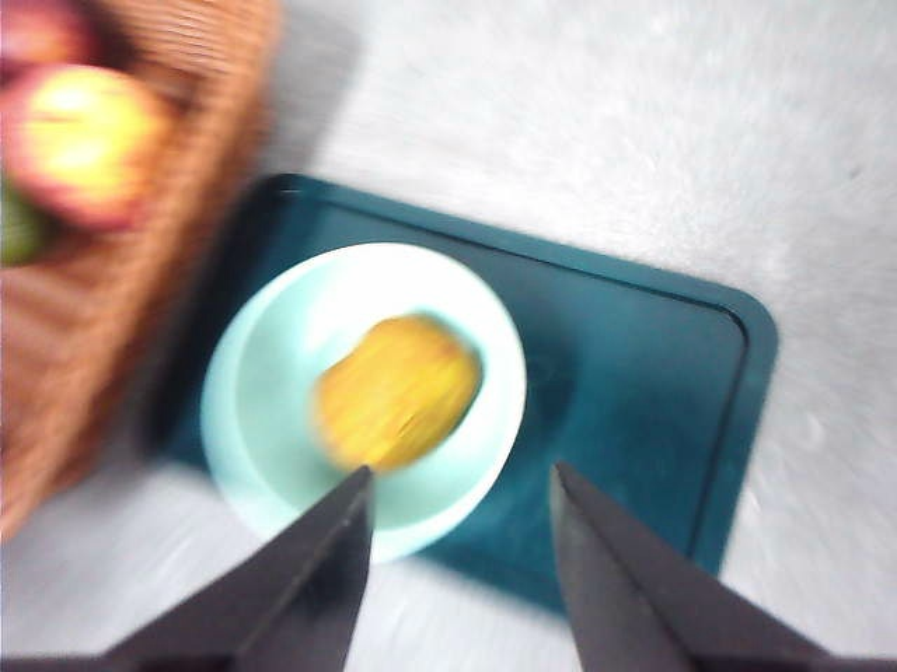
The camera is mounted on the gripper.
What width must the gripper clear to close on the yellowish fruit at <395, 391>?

~7.2 cm

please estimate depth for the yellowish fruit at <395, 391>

~25.0 cm

